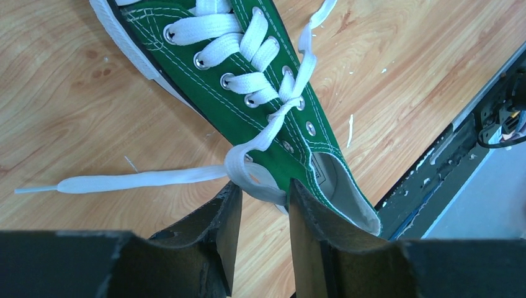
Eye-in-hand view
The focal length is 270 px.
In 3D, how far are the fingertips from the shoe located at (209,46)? 7.7 cm.
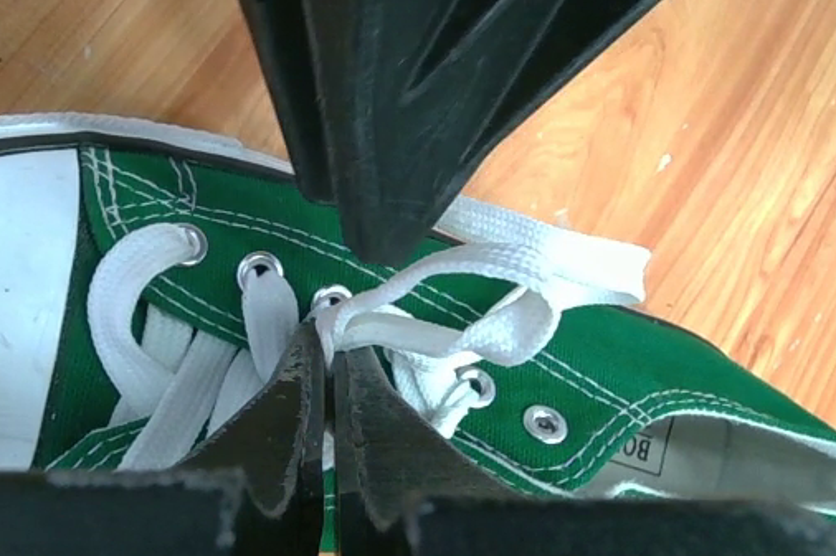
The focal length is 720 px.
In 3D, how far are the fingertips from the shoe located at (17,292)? 6.1 cm.
